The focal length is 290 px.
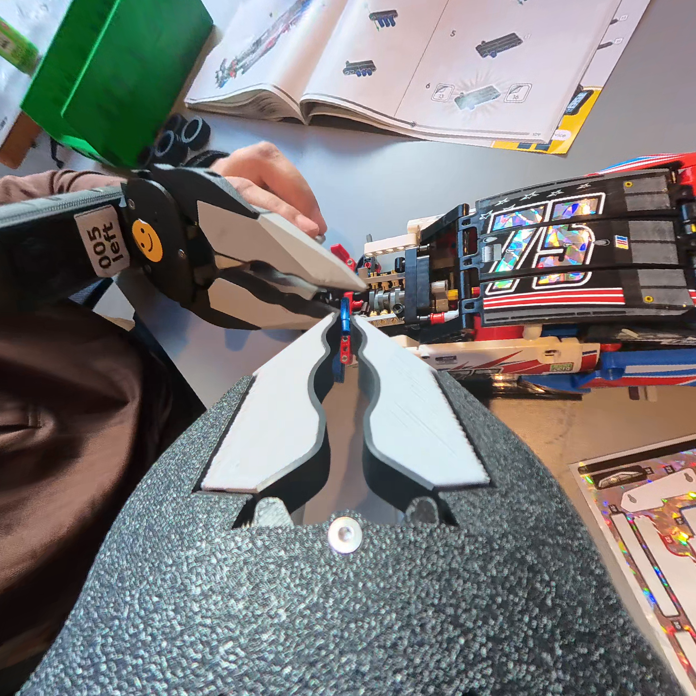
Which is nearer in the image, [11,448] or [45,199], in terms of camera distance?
[45,199]

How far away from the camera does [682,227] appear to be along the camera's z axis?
13.2cm

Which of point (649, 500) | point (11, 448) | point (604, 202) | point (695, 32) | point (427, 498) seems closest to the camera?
point (427, 498)

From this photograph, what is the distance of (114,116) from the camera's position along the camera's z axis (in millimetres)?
421

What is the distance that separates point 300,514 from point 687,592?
0.23m

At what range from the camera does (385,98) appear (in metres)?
0.27

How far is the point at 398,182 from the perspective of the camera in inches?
10.54

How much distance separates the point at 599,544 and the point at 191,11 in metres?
0.77

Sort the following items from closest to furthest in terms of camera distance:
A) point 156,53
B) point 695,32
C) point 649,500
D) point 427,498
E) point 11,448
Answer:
point 427,498, point 649,500, point 695,32, point 11,448, point 156,53

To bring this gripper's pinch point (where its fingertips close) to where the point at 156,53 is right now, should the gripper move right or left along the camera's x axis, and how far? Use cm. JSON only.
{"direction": "left", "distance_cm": 28.1}

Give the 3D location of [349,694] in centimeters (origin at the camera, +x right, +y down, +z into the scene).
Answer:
(0.0, 4.3, 3.6)

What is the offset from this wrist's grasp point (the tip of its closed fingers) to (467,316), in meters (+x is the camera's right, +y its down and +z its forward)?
(0.063, -0.002, 0.000)

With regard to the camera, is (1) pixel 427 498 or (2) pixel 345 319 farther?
(2) pixel 345 319

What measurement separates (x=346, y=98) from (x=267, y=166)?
154 millimetres

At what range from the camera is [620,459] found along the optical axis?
0.547 feet

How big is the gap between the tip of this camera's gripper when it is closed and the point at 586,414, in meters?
0.16

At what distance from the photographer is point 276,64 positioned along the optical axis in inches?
12.38

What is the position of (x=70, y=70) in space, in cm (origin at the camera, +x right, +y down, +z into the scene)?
(-47.0, -47.0, 49.5)

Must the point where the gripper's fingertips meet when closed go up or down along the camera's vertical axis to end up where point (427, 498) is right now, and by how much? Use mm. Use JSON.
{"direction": "down", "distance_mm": 47}

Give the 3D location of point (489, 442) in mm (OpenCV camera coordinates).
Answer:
(36, 24, 74)

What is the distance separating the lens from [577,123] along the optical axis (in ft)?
0.70

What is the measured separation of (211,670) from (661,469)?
225 mm

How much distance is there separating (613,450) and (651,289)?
9.8 centimetres

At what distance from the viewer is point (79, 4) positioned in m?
0.47

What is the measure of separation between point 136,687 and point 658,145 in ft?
1.07

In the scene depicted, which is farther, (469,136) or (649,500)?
(469,136)

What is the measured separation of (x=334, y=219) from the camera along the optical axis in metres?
0.29
